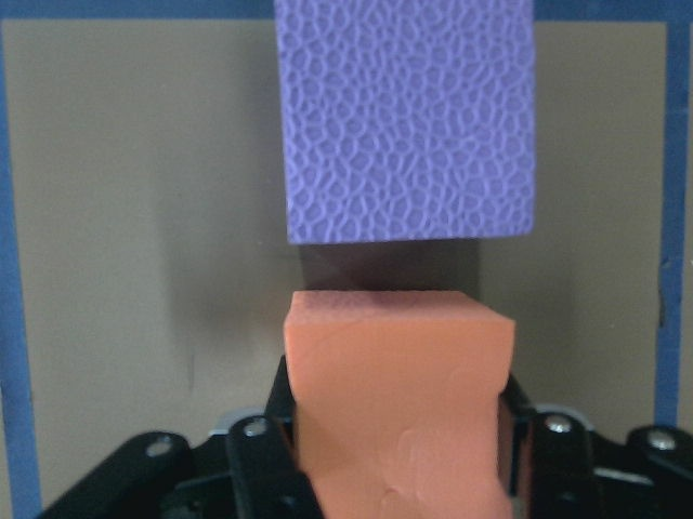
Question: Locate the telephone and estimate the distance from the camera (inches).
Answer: not in the image

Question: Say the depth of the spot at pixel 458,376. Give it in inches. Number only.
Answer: 5.0

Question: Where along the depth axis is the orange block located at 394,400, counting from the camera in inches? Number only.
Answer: 5.0

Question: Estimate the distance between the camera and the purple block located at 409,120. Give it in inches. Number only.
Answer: 4.5

